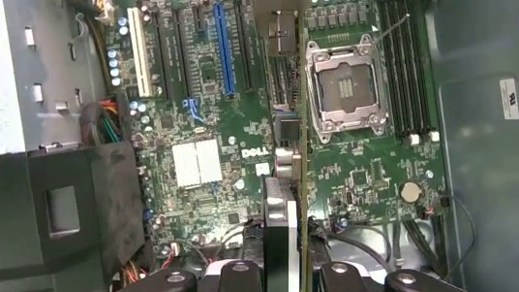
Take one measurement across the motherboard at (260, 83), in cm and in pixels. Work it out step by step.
True span ≈ 30.3 cm
Endpoints: (129, 103), (428, 59)
Span in pixels = √((428 - 129)² + (103 - 59)²) = 302 px
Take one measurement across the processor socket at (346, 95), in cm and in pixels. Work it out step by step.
True span ≈ 8.2 cm
Endpoints: (341, 47), (351, 129)
Span in pixels = √((351 - 341)² + (129 - 47)²) = 83 px
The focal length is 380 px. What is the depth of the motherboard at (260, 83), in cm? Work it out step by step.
Depth = focal length × true span / span in pixels = 380 × 30.3 / 302 = 38.1 cm
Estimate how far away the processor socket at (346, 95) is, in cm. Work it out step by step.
Depth = focal length × true span / span in pixels = 380 × 8.2 / 83 = 37.5 cm
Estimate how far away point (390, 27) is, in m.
0.385
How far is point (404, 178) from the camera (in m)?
0.390
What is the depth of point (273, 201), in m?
0.137
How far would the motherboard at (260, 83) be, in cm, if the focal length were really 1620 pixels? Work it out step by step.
Depth = focal length × true span / span in pixels = 1620 × 30.3 / 302 = 162.5 cm
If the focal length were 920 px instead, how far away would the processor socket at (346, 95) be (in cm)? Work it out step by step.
Depth = focal length × true span / span in pixels = 920 × 8.2 / 83 = 90.9 cm
